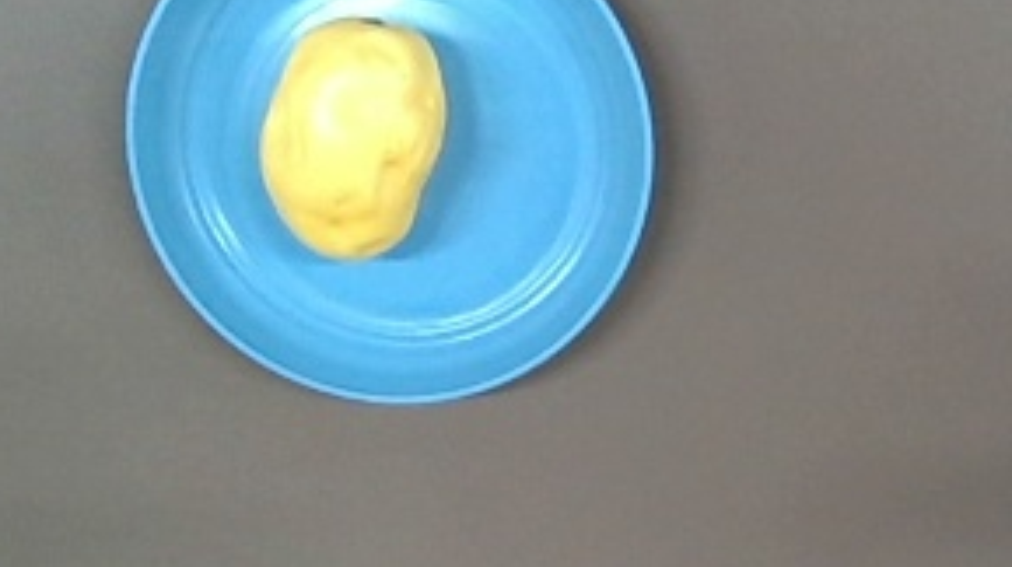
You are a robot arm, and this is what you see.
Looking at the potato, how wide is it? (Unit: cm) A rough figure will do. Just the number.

6

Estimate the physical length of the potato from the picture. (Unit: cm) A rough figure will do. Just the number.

9

